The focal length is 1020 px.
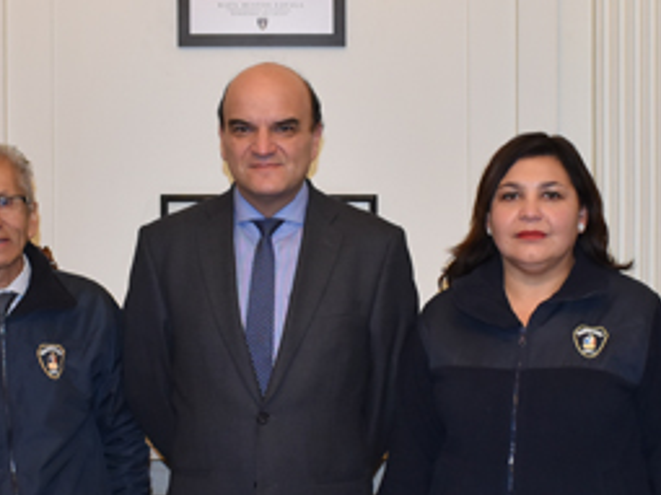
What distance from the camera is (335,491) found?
1940mm

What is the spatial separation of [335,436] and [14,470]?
654 mm

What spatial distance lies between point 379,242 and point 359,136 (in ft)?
3.57

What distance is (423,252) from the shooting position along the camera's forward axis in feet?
10.2

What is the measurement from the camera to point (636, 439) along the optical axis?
6.14 ft

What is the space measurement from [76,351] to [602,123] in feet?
5.74

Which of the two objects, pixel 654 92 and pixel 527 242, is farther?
pixel 654 92

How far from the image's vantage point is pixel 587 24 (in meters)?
3.09

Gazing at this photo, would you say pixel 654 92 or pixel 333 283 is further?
pixel 654 92

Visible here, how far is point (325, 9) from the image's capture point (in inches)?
122

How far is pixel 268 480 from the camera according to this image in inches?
75.5

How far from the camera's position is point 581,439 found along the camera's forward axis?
1.82m

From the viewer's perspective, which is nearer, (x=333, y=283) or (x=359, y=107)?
(x=333, y=283)

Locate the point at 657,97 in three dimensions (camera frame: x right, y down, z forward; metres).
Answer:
(0.97, -0.44, 3.07)

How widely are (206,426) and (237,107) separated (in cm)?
63

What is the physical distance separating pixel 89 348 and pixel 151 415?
19 cm

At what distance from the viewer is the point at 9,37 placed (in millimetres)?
3070

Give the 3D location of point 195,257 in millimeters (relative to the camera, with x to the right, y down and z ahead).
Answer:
(-273, 23, 2070)

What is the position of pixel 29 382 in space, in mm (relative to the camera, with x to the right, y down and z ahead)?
(-611, 275, 2061)

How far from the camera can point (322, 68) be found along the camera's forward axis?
3.11 meters

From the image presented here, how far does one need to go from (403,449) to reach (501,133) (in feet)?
4.55
